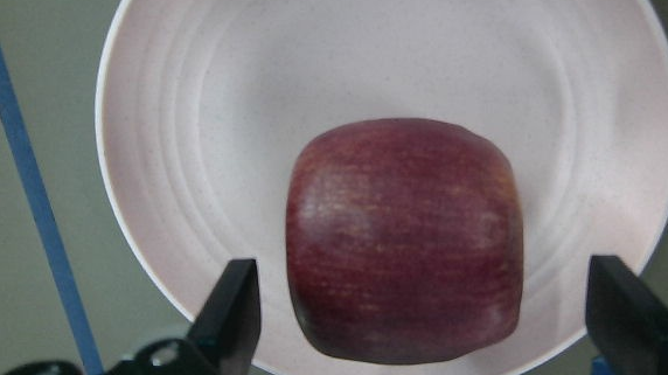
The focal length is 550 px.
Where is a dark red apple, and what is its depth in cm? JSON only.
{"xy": [404, 222], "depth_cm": 14.0}
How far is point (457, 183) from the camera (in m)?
0.144
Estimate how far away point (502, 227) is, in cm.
14.2
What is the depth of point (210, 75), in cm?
20.0
